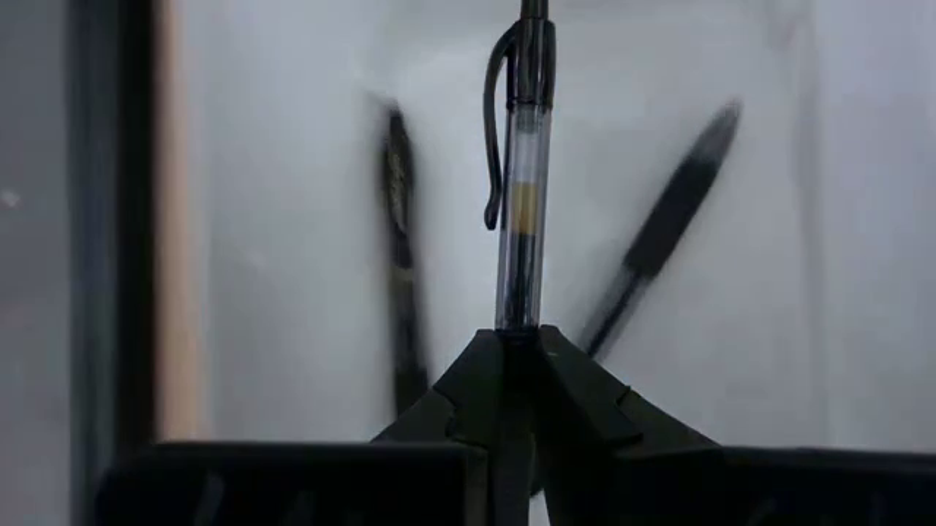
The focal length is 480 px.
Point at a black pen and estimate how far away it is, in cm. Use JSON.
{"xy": [680, 199], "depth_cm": 14.8}
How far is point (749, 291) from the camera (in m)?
0.142
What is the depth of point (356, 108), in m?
0.182
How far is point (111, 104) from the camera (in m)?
0.198
